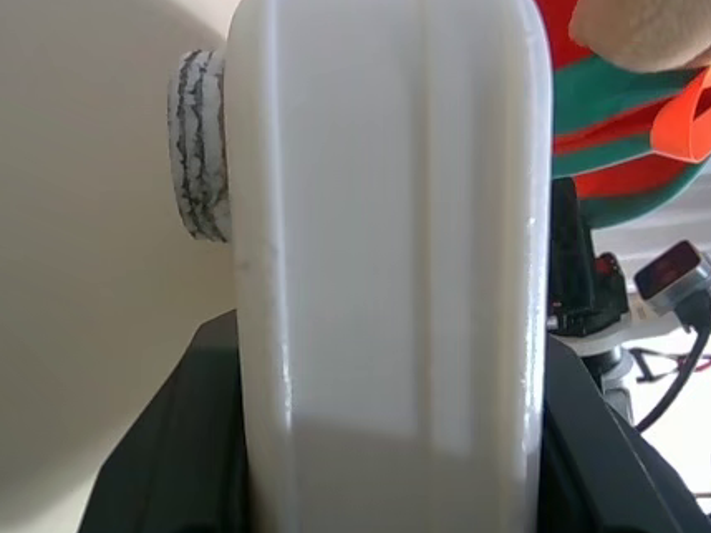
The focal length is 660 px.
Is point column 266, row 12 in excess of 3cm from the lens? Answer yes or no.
yes
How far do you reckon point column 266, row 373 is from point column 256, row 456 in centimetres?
0.8cm
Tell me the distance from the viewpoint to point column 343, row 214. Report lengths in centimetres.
6.0cm
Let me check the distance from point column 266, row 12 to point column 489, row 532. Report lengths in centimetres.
5.4cm
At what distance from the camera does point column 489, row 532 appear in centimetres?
6.1cm
